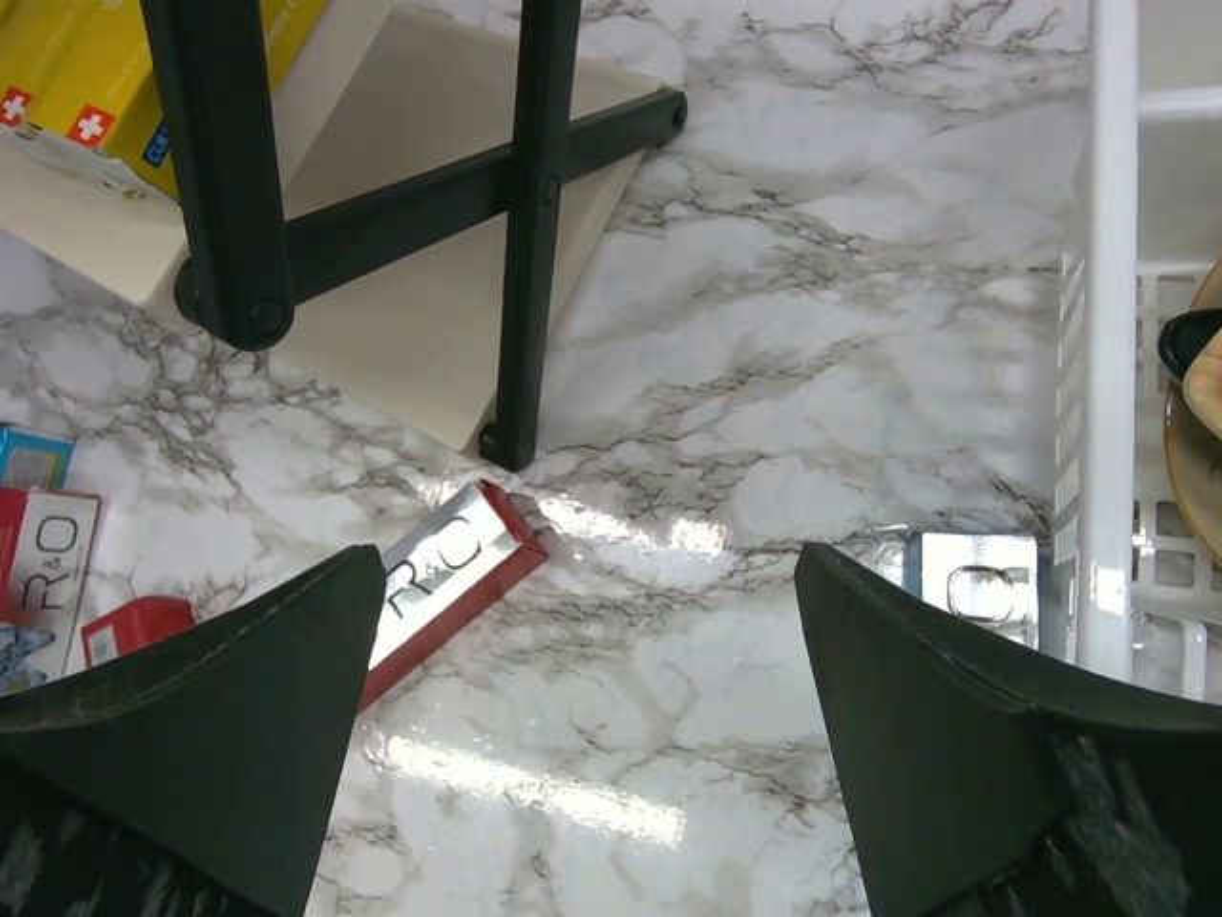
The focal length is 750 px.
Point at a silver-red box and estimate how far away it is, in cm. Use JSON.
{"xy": [449, 574], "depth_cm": 38.6}
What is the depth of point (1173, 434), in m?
0.31
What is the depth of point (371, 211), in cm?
26.5
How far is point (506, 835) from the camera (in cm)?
39.4
